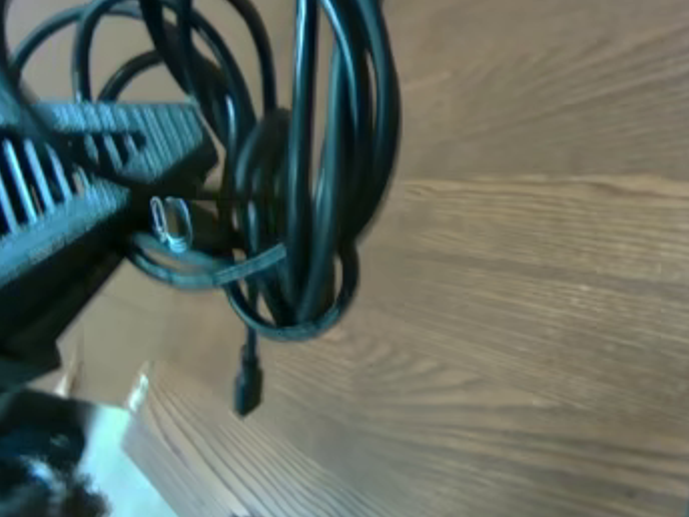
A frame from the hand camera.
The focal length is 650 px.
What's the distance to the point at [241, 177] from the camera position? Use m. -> About 0.17 m
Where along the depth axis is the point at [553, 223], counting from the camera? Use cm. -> About 47 cm
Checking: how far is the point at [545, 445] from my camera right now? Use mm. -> About 412 mm
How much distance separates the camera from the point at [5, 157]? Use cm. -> About 18 cm
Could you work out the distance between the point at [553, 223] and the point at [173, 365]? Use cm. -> About 64 cm
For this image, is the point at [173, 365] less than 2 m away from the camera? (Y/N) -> Y
